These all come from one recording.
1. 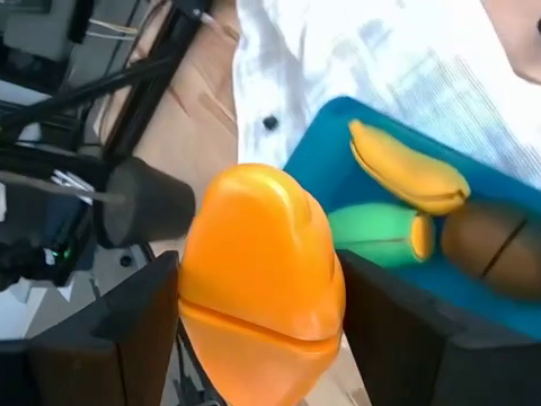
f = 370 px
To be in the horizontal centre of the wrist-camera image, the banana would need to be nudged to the left.
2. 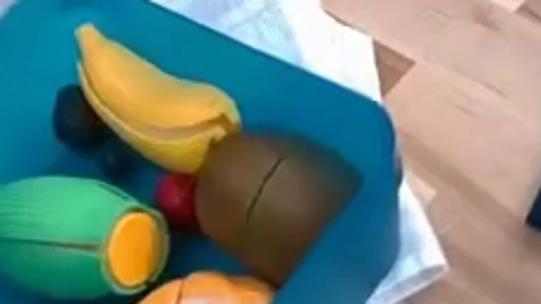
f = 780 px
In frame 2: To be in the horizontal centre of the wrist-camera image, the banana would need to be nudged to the right.
